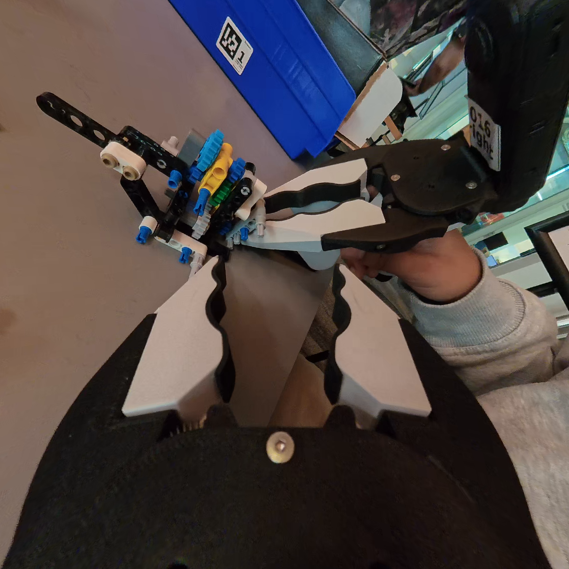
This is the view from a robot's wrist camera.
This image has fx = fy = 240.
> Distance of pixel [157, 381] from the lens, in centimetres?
about 6.7 cm
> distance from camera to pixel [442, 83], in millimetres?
about 2223 mm
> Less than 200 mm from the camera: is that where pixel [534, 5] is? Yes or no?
yes
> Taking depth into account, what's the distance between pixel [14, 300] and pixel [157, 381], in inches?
about 2.9 in
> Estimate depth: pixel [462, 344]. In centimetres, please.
about 21.4 cm
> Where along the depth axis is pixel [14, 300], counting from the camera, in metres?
about 0.090 m
